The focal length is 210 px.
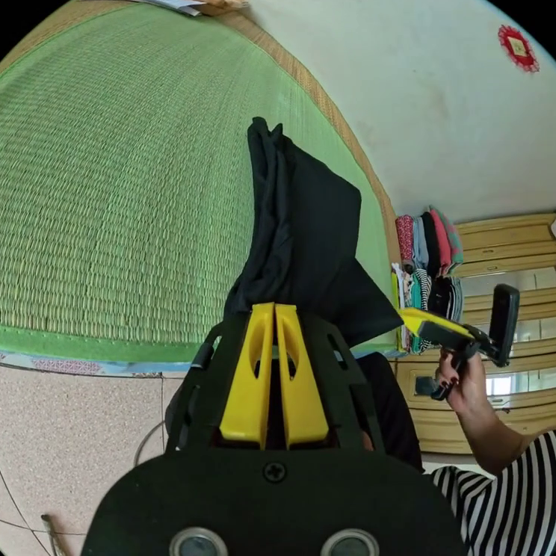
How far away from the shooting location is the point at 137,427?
0.443 metres

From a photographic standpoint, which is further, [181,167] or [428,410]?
[428,410]

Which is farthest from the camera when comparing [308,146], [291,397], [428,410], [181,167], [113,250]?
[428,410]

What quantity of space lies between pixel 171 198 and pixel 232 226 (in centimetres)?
6.5

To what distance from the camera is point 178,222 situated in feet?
0.532

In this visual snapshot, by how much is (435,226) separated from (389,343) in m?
0.956

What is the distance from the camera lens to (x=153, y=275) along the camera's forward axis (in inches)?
5.31

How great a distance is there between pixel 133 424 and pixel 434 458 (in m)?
1.765

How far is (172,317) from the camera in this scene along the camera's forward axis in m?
0.138

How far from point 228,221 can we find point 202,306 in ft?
0.293

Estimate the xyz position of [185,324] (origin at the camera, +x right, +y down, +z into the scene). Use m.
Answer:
(-0.069, 0.033, 0.145)

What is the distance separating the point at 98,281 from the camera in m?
0.104

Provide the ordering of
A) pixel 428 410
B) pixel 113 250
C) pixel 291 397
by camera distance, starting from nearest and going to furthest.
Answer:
pixel 291 397
pixel 113 250
pixel 428 410

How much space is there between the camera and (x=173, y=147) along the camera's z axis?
17.1 centimetres

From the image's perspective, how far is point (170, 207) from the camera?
0.519 feet

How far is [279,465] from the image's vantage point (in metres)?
0.041

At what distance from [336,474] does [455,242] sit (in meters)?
1.504

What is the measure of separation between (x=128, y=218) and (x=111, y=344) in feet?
0.288

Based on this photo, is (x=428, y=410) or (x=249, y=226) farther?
(x=428, y=410)

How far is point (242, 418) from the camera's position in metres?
0.059

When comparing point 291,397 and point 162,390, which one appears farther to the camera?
point 162,390

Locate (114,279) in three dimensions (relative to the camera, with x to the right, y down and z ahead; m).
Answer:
(-0.105, -0.003, 0.113)

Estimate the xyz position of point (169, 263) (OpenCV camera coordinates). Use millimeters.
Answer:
(-82, -13, 148)
